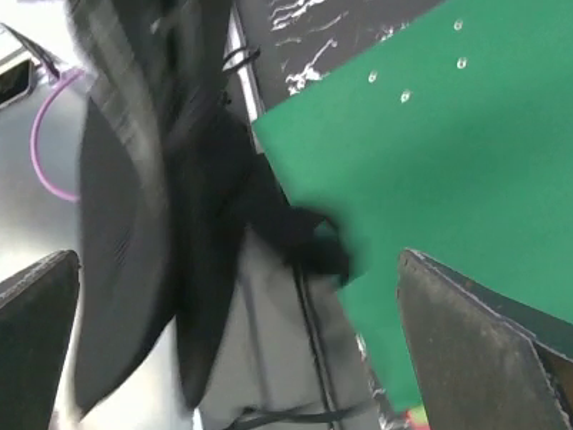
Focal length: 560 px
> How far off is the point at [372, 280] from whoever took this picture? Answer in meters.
I'd say 0.473 m.
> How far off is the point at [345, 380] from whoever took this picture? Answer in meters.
I'd say 0.490 m.
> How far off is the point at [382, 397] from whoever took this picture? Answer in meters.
I'd say 0.473 m.
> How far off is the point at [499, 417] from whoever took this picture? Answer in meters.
I'd say 0.094 m.
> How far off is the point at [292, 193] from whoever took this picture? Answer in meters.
I'd say 0.505 m.
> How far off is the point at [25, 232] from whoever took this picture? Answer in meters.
I'd say 0.716 m.
